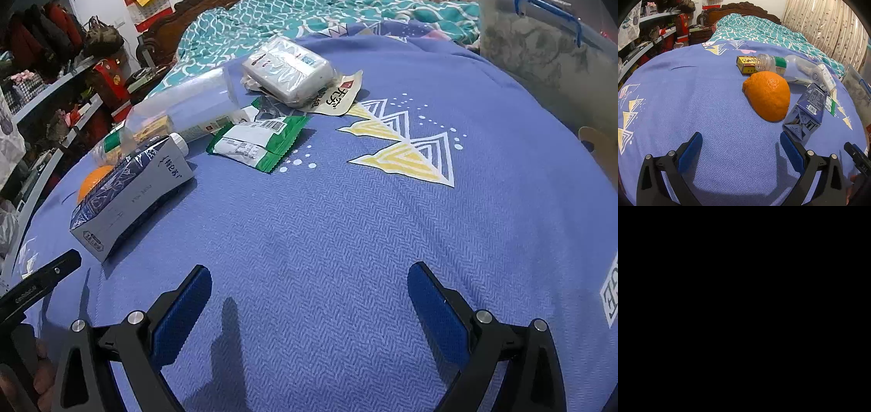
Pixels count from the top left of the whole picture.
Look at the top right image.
I want to know how far the spot at (818, 108) is from the camera.
a) 43 millimeters
b) 102 millimeters
c) 66 millimeters
Answer:
b)
How far do you reckon the spot at (713, 63) is from the spot at (818, 108)?
a) 1262 millimeters
b) 255 millimeters
c) 435 millimeters
d) 741 millimeters
Answer:
b)
What's the depth to the spot at (713, 63)?
a) 237 millimeters
b) 421 millimeters
c) 747 millimeters
d) 1328 millimeters
Answer:
a)
